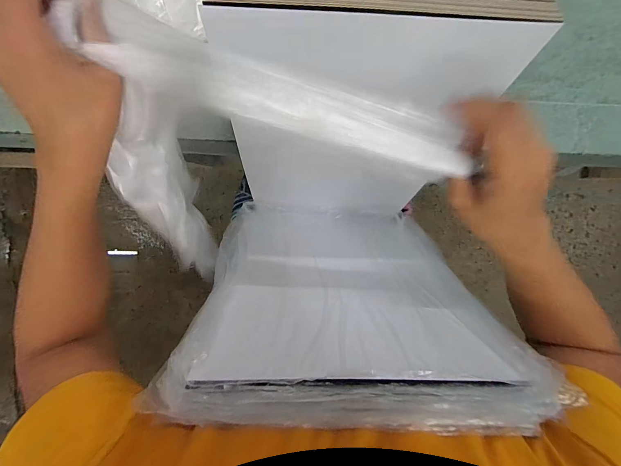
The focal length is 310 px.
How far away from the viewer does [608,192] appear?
1231 mm

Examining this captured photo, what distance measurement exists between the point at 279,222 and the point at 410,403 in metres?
0.34

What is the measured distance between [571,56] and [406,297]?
15.09 inches

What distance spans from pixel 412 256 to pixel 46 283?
0.39m

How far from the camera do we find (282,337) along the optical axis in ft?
0.87

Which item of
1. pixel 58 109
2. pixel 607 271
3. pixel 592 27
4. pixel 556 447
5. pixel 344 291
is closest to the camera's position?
pixel 58 109

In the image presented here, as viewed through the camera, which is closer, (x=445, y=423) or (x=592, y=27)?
(x=445, y=423)

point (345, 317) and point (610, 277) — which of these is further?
point (610, 277)

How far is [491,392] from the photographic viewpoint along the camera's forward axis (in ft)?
0.74

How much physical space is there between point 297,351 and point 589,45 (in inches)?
20.28

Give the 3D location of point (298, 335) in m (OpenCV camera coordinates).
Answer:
(-0.010, 0.087, 0.269)

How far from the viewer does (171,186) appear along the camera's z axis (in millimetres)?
309

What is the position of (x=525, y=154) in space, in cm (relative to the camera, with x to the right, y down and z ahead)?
(13.7, -5.0, 20.0)

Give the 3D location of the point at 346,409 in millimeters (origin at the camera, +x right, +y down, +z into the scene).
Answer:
(25, 123, 219)

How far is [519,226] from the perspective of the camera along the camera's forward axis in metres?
0.23

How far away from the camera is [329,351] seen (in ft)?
0.82

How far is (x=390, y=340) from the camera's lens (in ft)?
0.86

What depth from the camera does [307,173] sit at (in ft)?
1.69

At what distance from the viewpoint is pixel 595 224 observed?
4.220 feet

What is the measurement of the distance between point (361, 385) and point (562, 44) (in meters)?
0.48

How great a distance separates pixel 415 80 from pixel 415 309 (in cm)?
20.6

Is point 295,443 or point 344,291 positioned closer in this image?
point 295,443

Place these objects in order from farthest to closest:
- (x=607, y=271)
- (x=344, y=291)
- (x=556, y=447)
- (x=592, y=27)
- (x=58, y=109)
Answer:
(x=607, y=271)
(x=592, y=27)
(x=344, y=291)
(x=556, y=447)
(x=58, y=109)
